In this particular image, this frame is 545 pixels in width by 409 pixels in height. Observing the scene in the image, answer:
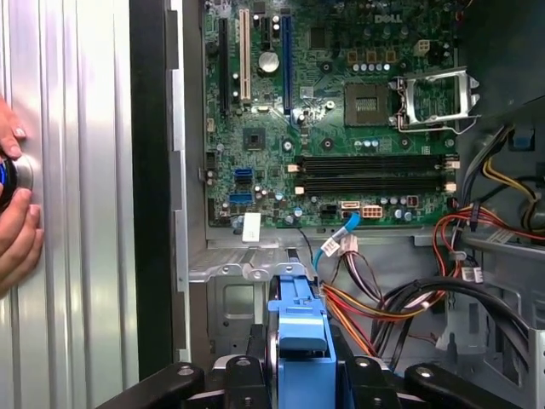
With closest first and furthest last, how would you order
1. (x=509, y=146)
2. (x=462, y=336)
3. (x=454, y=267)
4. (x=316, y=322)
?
(x=316, y=322)
(x=462, y=336)
(x=454, y=267)
(x=509, y=146)

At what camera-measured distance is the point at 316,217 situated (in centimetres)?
33.0

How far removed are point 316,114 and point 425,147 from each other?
0.111 m

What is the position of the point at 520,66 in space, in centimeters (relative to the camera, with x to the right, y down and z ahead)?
(18.4, -10.6, 24.7)

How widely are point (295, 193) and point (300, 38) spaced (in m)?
0.154

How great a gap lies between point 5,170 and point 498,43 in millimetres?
462

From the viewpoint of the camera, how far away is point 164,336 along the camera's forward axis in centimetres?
17.7

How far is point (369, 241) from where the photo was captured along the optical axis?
33.9 centimetres

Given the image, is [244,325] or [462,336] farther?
[244,325]

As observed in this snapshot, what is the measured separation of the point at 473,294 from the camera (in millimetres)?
254

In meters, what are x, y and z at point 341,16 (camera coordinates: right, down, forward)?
(0.067, -0.187, 0.326)

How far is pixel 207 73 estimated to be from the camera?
1.086 feet

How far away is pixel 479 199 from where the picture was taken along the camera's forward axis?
0.333 metres

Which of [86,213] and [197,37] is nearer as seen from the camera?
[197,37]

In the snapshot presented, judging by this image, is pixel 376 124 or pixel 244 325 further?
pixel 244 325

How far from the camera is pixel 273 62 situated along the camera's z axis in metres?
0.322

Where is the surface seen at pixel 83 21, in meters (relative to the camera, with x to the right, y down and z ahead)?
(-0.199, -0.197, 0.350)

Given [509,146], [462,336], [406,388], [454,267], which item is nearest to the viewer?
[406,388]

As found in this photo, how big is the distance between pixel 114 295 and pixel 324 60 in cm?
32.3

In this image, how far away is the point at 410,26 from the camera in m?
0.323

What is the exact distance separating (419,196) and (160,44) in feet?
0.861

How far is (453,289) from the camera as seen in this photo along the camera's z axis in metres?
0.268

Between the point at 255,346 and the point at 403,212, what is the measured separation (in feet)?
0.806
